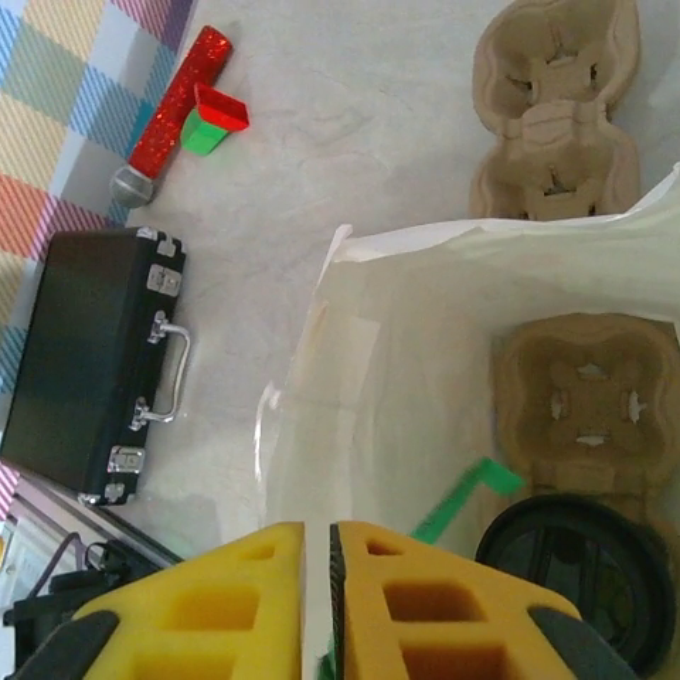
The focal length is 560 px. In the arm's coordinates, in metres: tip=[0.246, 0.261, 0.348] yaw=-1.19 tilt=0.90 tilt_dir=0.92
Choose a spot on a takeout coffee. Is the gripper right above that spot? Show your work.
Takeout coffee: at (580, 574)
Spot straight below the gripper: (560, 517)
Error right in the image ≈ 0.006 m
Error up in the image ≈ -0.026 m
Image right, in the arm's axes = (cos(yaw), sin(yaw)) = (cos(-1.19), sin(-1.19)) = (0.372, -0.928)
Image up, in the arm's axes = (-sin(yaw), cos(yaw)) = (0.928, 0.372)
Move = error right × image right + error up × image up = 0.006 × (0.372, -0.928) + (-0.026) × (0.928, 0.372) = (-0.022, -0.015) m
Goal = tip + move = (0.246, 0.261) + (-0.022, -0.015) = (0.224, 0.246) m
Distance to move = √((-0.022)² + (-0.015)²) = 0.027 m
Lined up (within 0.02 m)? 0.027 ≥ 0.02, so no
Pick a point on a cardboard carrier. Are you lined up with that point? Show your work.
Cardboard carrier: at (587, 397)
Spot straight below the gripper: (560, 517)
Error right in the image ≈ 0.006 m
Error up in the image ≈ 0.074 m
Image right, in the arm's axes = (cos(yaw), sin(yaw)) = (cos(-1.19), sin(-1.19)) = (0.372, -0.928)
Image up, in the arm's axes = (-sin(yaw), cos(yaw)) = (0.928, 0.372)
Move = error right × image right + error up × image up = 0.006 × (0.372, -0.928) + 0.074 × (0.928, 0.372) = (0.071, 0.022) m
Goal = tip + move = (0.246, 0.261) + (0.071, 0.022) = (0.317, 0.283) m
Distance to move = √(0.071² + 0.022²) = 0.074 m
Lined up (within 0.02 m)? 0.074 ≥ 0.02, so no
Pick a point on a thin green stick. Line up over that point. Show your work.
Thin green stick: at (500, 479)
Spot straight below the gripper: (560, 517)
Error right in the image ≈ -0.046 m
Error up in the image ≈ 0.020 m
Image right, in the arm's axes = (cos(yaw), sin(yaw)) = (cos(-1.19), sin(-1.19)) = (0.372, -0.928)
Image up, in the arm's axes = (-sin(yaw), cos(yaw)) = (0.928, 0.372)
Move = error right × image right + error up × image up = -0.046 × (0.372, -0.928) + 0.020 × (0.928, 0.372) = (0.001, 0.050) m
Goal = tip + move = (0.246, 0.261) + (0.001, 0.050) = (0.247, 0.311) m
Distance to move = √(0.001² + 0.050²) = 0.050 m
Lined up to begin with (within 0.02 m)? 0.050 ≥ 0.02, so no
